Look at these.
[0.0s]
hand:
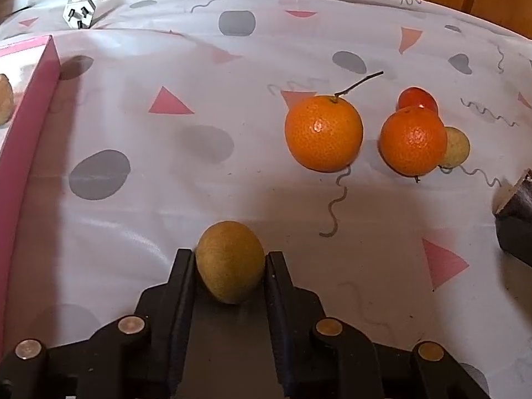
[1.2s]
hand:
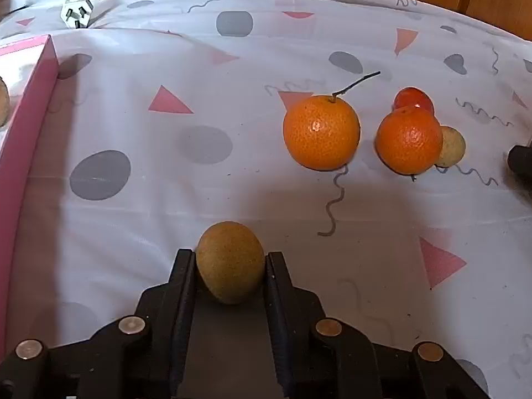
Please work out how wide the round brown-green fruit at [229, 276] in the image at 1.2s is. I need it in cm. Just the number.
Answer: 2.3
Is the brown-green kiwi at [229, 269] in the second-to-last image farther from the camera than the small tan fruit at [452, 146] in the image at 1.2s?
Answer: no
